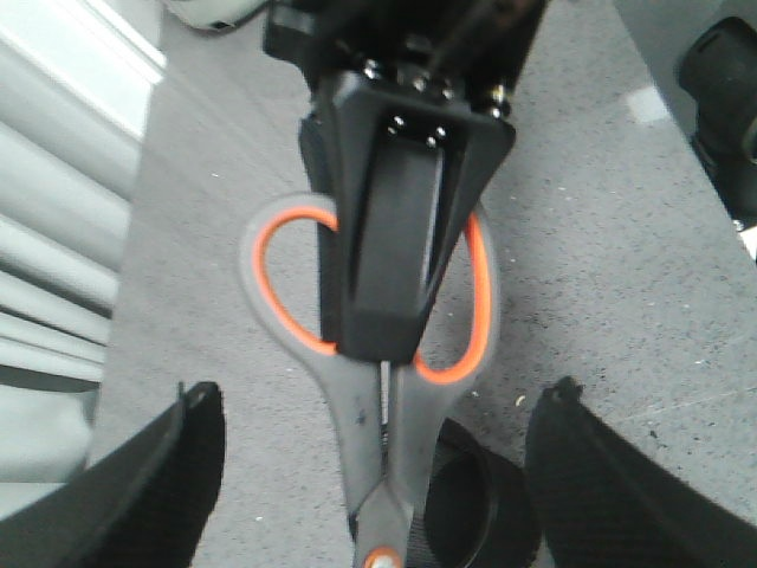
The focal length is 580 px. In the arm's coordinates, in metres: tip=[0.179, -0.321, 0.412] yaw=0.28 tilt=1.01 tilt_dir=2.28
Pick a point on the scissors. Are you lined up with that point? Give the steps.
Scissors: at (385, 473)
Where the gripper would land, going straight down: (647, 543)
Gap right in the image ~ -0.029 m
Gap up in the image ~ 0.001 m
Image right, in the arm's axes = (cos(yaw), sin(yaw)) = (cos(0.28), sin(0.28)) = (0.961, 0.276)
Image up, in the arm's axes = (-sin(yaw), cos(yaw)) = (-0.276, 0.961)
Move = gap right * image right + gap up * image up = -0.029 * (0.961, 0.276) + 0.001 * (-0.276, 0.961) = (-0.028, -0.007) m
Target = tip + move = (0.179, -0.321) + (-0.028, -0.007) = (0.151, -0.328) m
Distance to move = sqrt((-0.028)**2 + (-0.007)**2) = 0.029 m
Lined up (within 0.02 m)? 0.029 >= 0.02, so no
